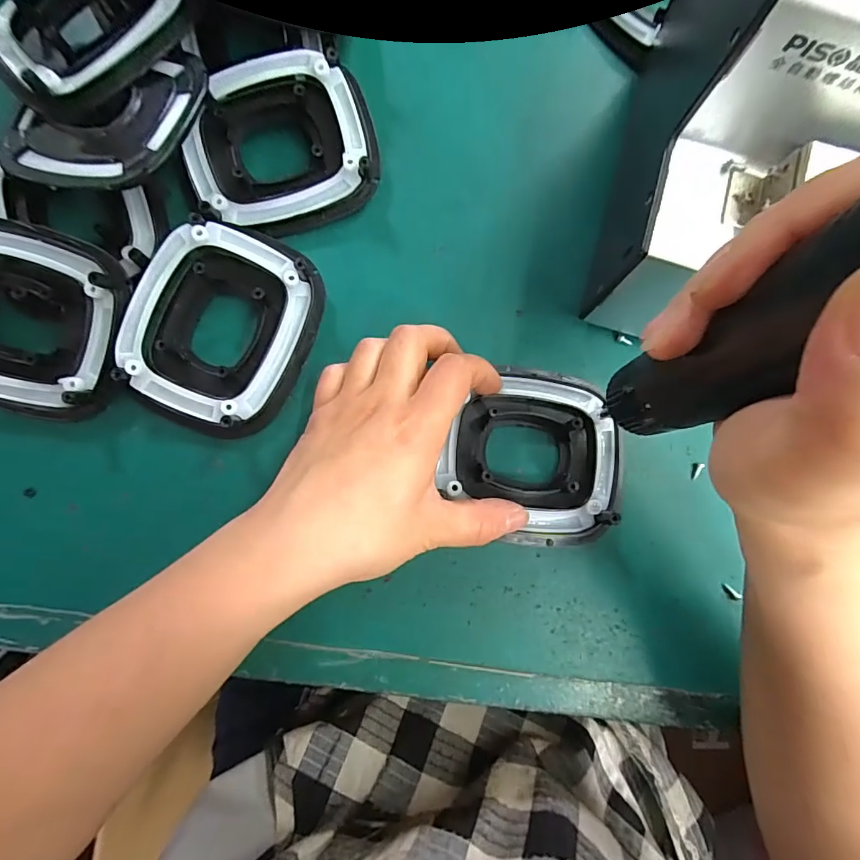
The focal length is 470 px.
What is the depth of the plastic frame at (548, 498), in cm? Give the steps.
Endpoints: (440, 458), (621, 458)
True size ≈ 9.8 cm
Size in the image = 621 − 440 = 181 px
Distance from the camera = focal length × true size / size in the image = 470 × 9.8 / 181 = 25.4 cm
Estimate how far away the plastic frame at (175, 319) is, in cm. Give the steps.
Endpoints: (261, 236), (173, 419)
True size ≈ 10.8 cm
Size in the image = √((261 − 173)² + (419 − 236)²) = 203 px
Distance from the camera = focal length × true size / size in the image = 470 × 10.8 / 203 = 25.0 cm
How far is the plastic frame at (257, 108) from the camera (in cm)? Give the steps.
Endpoints: (181, 146), (378, 147)
True size ≈ 11.0 cm
Size in the image = √((378 − 181)² + (147 − 146)²) = 197 px
Distance from the camera = focal length × true size / size in the image = 470 × 11.0 / 197 = 26.2 cm
